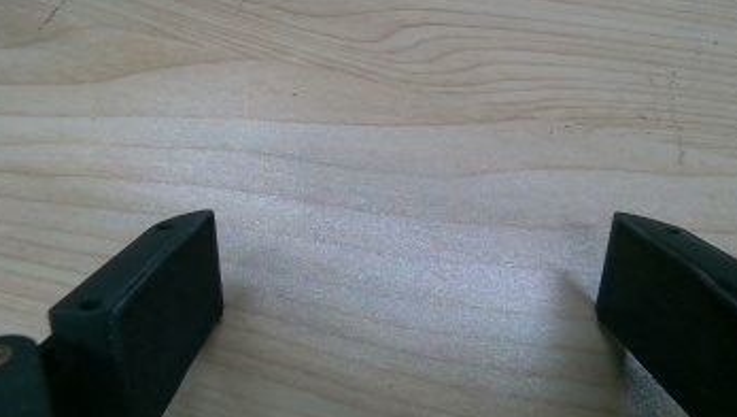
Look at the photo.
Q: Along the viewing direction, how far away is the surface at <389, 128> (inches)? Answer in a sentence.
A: Along the camera's viewing axis, the surface at <389, 128> is 6.5 inches out.
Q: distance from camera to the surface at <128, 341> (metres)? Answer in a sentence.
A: The distance from the camera to the surface at <128, 341> is 0.068 metres.
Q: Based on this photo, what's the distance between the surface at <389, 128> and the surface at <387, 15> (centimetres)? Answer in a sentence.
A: A string stretched from the surface at <389, 128> to the surface at <387, 15> would measure 5.8 centimetres.
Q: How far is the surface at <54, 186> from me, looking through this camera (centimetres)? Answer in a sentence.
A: The camera is separated from the surface at <54, 186> by 15.4 centimetres.
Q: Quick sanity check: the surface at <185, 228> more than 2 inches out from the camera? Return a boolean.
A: True
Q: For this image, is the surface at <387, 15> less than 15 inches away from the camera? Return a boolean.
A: True
